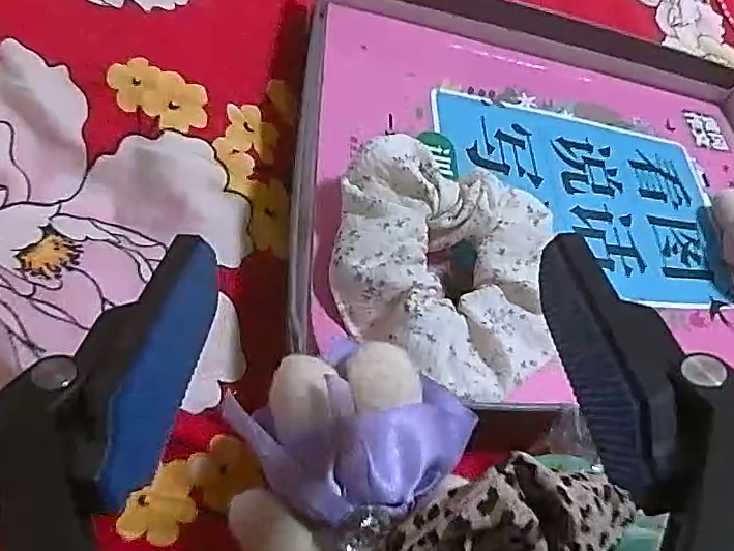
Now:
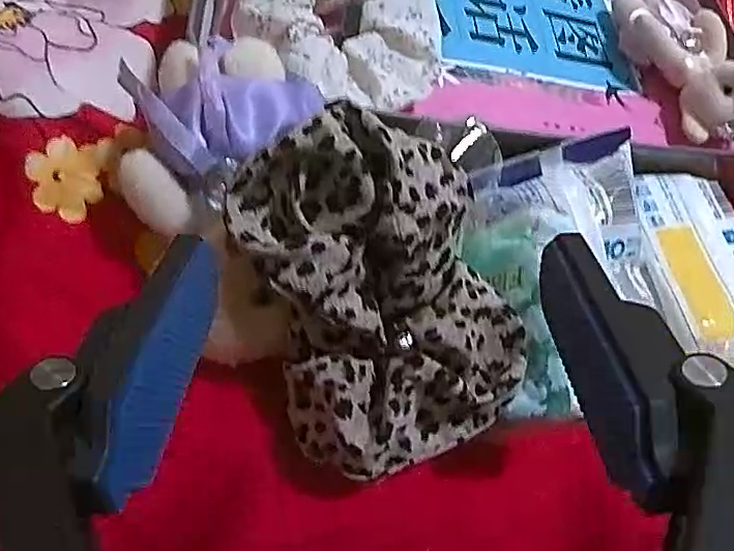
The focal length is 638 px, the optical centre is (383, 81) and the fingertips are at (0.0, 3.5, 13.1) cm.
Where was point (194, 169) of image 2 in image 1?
[324, 517]
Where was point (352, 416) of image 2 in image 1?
out of view
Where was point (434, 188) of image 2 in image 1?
[606, 534]
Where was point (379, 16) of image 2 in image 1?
[500, 265]
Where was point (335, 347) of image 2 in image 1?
out of view
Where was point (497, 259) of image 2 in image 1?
[632, 550]
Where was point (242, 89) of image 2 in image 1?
[382, 426]
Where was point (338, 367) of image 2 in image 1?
out of view
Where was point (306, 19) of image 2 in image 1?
[423, 281]
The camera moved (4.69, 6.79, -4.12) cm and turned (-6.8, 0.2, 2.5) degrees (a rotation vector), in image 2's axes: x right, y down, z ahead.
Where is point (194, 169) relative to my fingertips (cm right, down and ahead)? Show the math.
Match in image 1: (324, 517)
Lens distortion: too large to triangulate
Depth by eye ≈ 18.6 cm
Right of the camera ≈ -5.7 cm
Down from the camera ≈ 2.7 cm
From the fingertips = (right, down, depth) - fingertips = (-5.7, 2.7, 18.6) - (0.0, 3.5, 13.1) = (-5.7, -0.8, 5.5) cm
Would closing now pinch that exact spot? no
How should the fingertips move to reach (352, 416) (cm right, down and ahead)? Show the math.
Match in image 1: out of view, so can't triangulate
Depth by eye ≈ 16.7 cm
Right of the camera ≈ -0.9 cm
Down from the camera ≈ 9.8 cm
From the fingertips = (right, down, depth) - fingertips = (-0.9, 9.8, 16.7) - (0.0, 3.5, 13.1) = (-0.9, 6.3, 3.6) cm
Would closing now pinch that exact spot? no
